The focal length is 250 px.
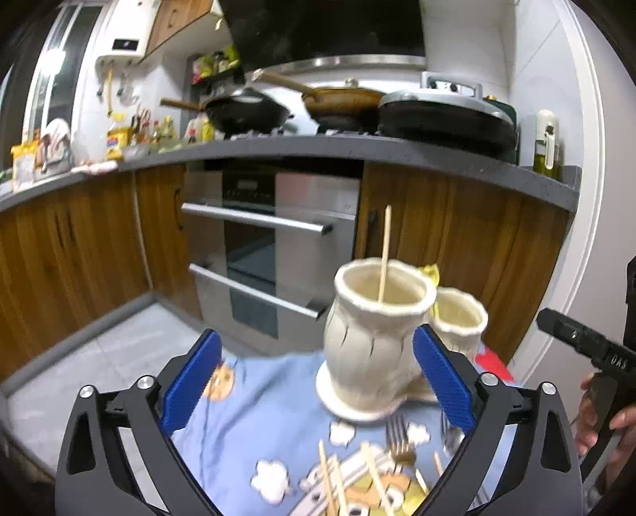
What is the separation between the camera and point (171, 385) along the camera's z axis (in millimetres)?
65

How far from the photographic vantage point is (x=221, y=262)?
28.70 inches

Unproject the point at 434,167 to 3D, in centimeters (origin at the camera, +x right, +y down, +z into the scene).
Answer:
(19.6, -16.0, 35.9)

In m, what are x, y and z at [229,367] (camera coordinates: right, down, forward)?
(-0.107, 0.128, 0.265)

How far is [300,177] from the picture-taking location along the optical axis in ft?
1.67

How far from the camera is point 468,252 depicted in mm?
403

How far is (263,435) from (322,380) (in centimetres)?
8.9

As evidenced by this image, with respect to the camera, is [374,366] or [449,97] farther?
[449,97]

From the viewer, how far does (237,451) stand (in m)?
0.17

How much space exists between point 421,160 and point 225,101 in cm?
73.3

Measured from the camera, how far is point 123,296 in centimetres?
94.2

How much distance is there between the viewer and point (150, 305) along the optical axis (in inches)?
43.93

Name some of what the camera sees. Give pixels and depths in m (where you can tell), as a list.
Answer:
- blue cartoon cloth (254, 401): 0.228 m
- grey counter (358, 147): 0.406 m
- tiled floor (99, 357)
- taller jar (374, 337): 0.170 m
- steel oven (274, 246): 0.607 m

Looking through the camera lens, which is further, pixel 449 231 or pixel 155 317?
pixel 155 317

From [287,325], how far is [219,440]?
50.9cm

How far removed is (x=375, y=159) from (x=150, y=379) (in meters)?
0.44

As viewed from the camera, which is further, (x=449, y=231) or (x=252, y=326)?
(x=252, y=326)

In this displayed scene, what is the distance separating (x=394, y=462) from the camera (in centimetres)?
17.0
